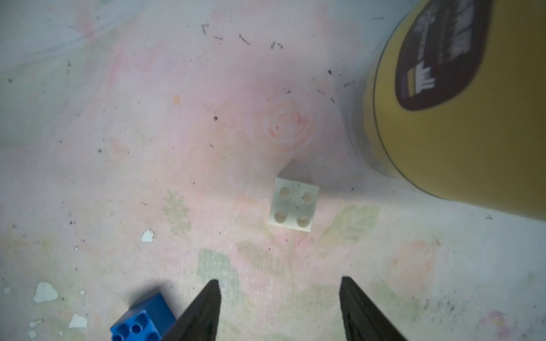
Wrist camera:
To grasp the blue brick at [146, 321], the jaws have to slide left.
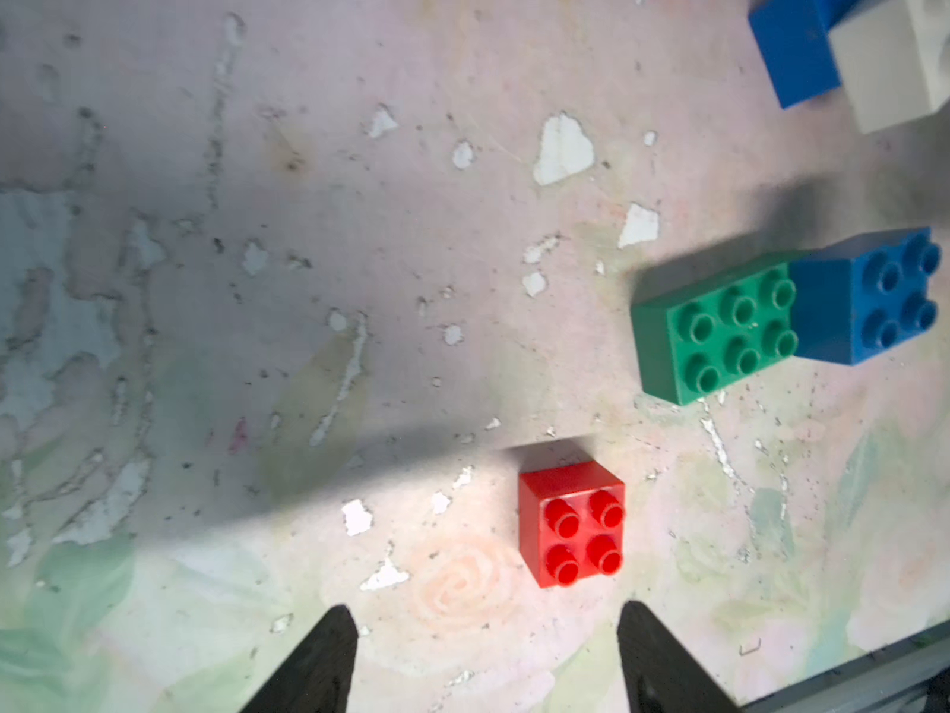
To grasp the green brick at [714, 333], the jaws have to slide right.
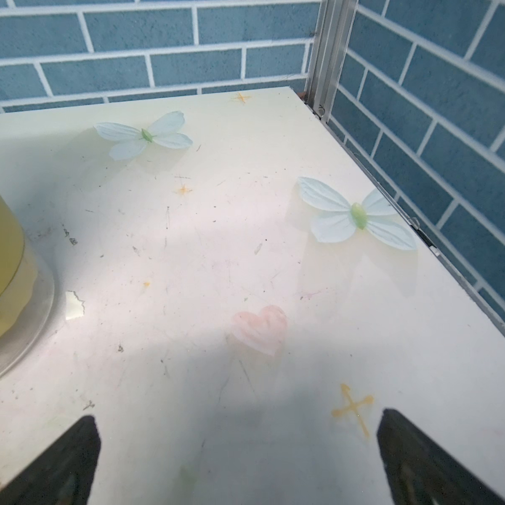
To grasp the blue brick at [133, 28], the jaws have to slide left.
